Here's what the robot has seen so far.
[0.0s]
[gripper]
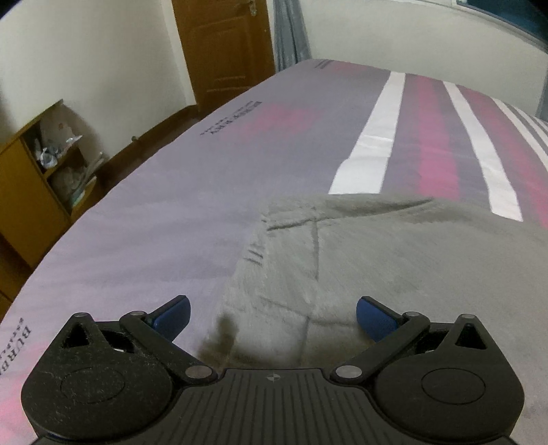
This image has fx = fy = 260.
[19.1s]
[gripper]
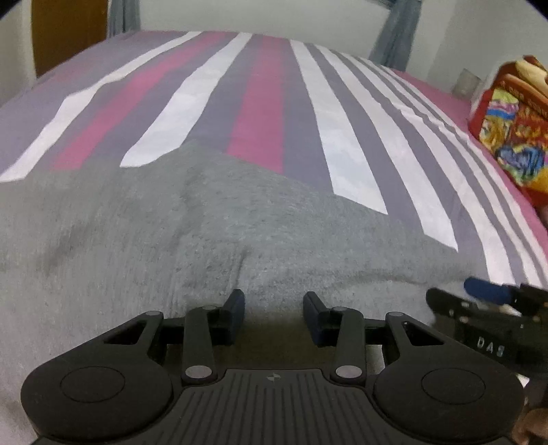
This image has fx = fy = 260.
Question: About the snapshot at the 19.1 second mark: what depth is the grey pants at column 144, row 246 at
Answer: Approximately 0.156m.

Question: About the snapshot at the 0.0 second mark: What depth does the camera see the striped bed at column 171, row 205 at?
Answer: Approximately 0.291m.

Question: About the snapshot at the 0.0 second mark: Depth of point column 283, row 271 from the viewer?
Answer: Approximately 0.208m.

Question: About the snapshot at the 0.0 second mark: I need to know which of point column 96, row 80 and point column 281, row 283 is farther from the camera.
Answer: Point column 96, row 80.

